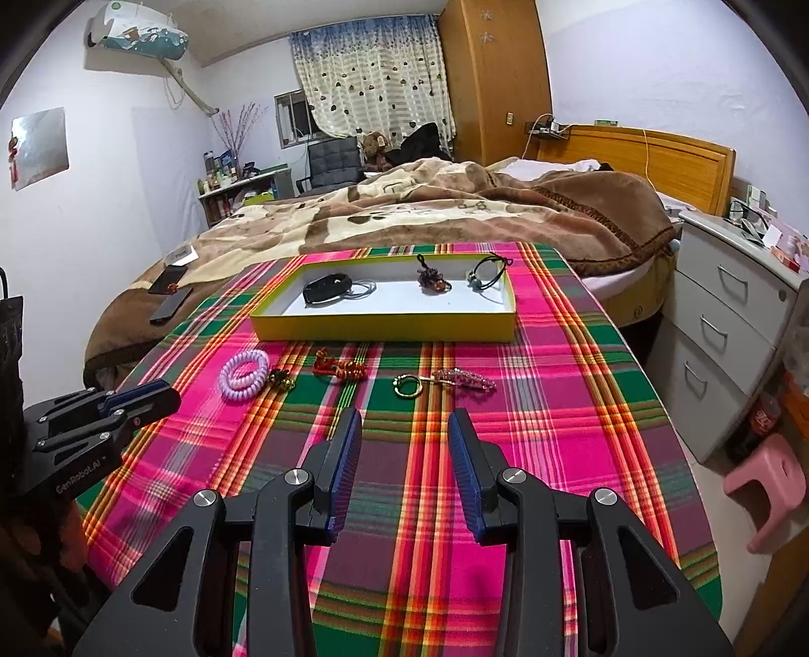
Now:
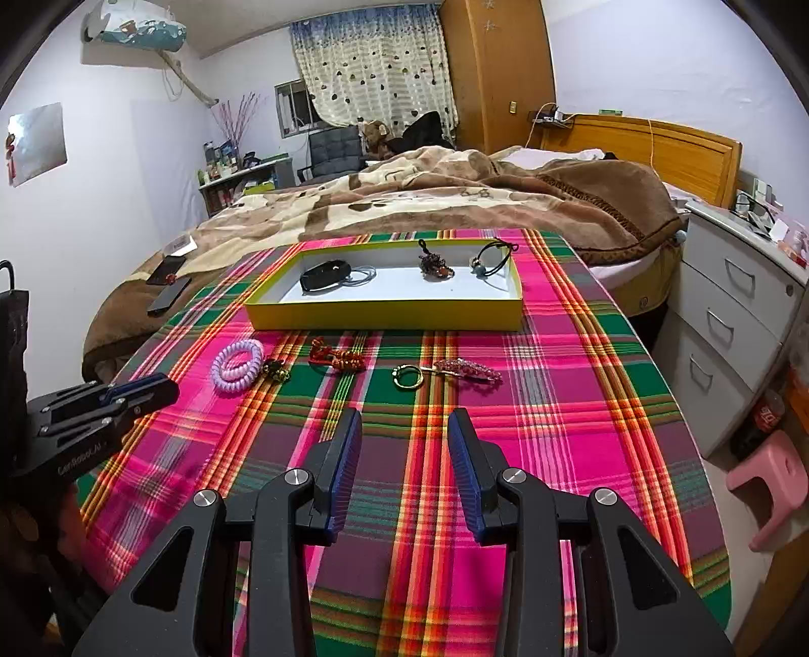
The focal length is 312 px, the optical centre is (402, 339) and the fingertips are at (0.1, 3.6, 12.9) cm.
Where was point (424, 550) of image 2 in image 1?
[425, 545]
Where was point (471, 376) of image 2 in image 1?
[468, 385]
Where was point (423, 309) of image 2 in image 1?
[421, 321]
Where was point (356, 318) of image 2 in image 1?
[357, 330]
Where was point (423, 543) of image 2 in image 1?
[424, 538]
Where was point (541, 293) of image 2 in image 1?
[535, 306]
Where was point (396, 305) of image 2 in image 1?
[395, 318]
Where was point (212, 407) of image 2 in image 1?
[219, 414]
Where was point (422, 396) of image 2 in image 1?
[421, 404]
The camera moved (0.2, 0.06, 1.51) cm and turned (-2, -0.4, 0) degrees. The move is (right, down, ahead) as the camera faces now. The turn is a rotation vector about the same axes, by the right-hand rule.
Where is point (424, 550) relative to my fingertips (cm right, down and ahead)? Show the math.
In image 1: (425, 545)
Lens distortion: large, but it has little effect on this depth
Corrected for the turn = (425, 545) rotated by (2, 0.4, 0) degrees = (427, 530)
Disparity in y = 530 − 550 = -20 px
Pixels from centre = 530 − 339 = 191 px
Depth = (focal length × move down − pixels from centre × move ahead) ÷ disparity = (312 × 0.06 − 191 × 1.51) ÷ (-20) = (18.72 − 288.41) ÷ (-20) = -269.69 ÷ (-20) = 13.5 cm
Right of the camera ≈ 1.2 cm
Down from the camera ≈ 11.0 cm
From the fingertips = (right, down, depth) − fingertips = (1.2, 11.0, 13.5) − (0.1, 3.6, 12.9) = (1.1, 7.4, 0.6) cm
Between the fingers? no
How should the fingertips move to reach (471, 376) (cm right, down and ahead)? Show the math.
In image 1: (468, 385)
Lens distortion: small
Corrected for the turn = (468, 385) rotated by (2, 0.4, 0) degrees = (470, 374)
Disparity in y = 374 − 376 = -2 px, too small to triangulate
Depth by eye ≈ 22.8 cm
Right of the camera ≈ 5.2 cm
Down from the camera ≈ 2.8 cm
From the fingertips = (right, down, depth) − fingertips = (5.2, 2.8, 22.8) − (0.1, 3.6, 12.9) = (5.1, -0.8, 9.9) cm
Between the fingers? no
